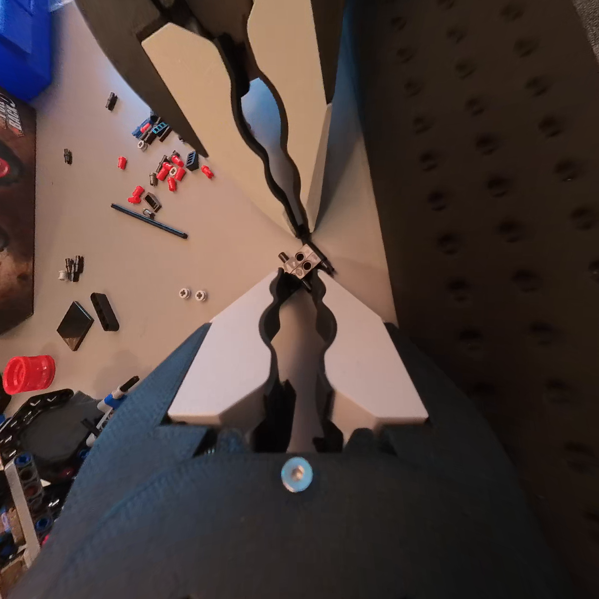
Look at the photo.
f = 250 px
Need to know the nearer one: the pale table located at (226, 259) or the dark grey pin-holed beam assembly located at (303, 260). dark grey pin-holed beam assembly
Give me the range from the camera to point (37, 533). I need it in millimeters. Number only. 118
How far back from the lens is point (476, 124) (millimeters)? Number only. 118
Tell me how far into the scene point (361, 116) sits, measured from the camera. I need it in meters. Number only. 0.154
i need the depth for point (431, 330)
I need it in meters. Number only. 0.114
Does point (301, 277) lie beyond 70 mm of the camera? yes
